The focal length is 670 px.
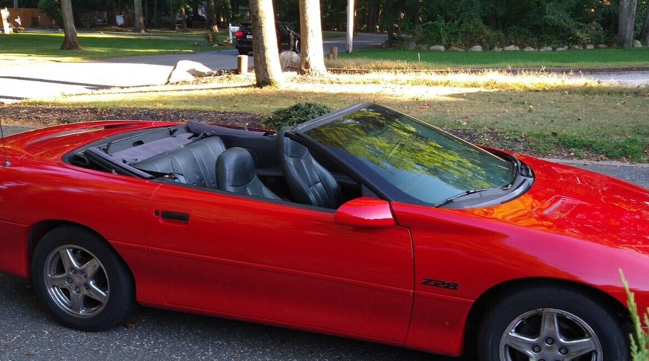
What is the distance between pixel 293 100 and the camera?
1363 cm

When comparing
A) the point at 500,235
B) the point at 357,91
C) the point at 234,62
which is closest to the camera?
the point at 500,235

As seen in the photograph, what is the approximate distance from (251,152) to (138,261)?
3.94 feet

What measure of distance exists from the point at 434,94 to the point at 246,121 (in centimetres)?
505

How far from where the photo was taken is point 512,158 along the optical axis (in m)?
4.42

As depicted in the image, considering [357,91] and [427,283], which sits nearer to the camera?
[427,283]

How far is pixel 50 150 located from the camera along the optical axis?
4344 millimetres

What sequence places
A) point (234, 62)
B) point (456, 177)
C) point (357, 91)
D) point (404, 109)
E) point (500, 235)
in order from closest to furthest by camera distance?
1. point (500, 235)
2. point (456, 177)
3. point (404, 109)
4. point (357, 91)
5. point (234, 62)

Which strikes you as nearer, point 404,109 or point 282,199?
point 282,199

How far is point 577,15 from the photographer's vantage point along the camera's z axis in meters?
37.6

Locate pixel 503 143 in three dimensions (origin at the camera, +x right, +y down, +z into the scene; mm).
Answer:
(2470, -510, 9049)

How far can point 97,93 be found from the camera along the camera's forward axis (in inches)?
591

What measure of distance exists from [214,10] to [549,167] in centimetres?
5671

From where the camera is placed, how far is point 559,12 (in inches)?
1389

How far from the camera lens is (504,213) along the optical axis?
3242 mm

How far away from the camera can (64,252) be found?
3.91 m

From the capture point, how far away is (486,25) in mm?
37847

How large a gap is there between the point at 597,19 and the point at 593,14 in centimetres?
56

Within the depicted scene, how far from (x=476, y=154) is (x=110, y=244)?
7.45ft

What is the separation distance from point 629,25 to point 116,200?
34.6 m

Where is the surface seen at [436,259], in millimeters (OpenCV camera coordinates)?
(529, 369, 3097)

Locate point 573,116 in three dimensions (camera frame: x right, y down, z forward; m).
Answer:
(4.22, -1.08, 11.07)

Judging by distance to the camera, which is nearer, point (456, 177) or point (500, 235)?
point (500, 235)
